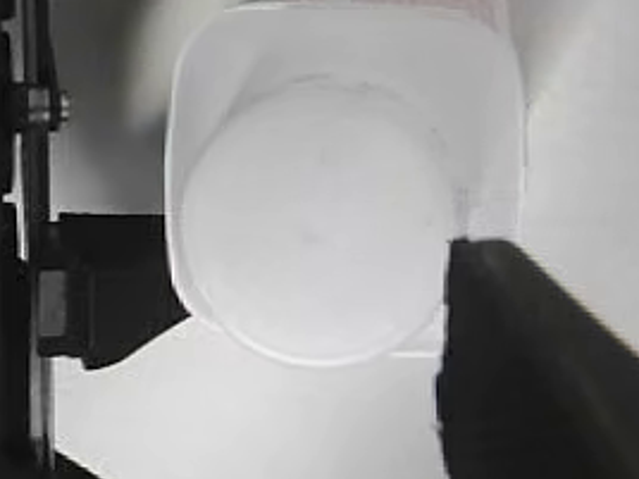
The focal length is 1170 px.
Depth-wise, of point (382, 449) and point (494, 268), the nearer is point (494, 268).
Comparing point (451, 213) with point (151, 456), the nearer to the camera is point (451, 213).
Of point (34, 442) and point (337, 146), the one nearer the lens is point (337, 146).
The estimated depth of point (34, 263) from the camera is 246 millimetres.
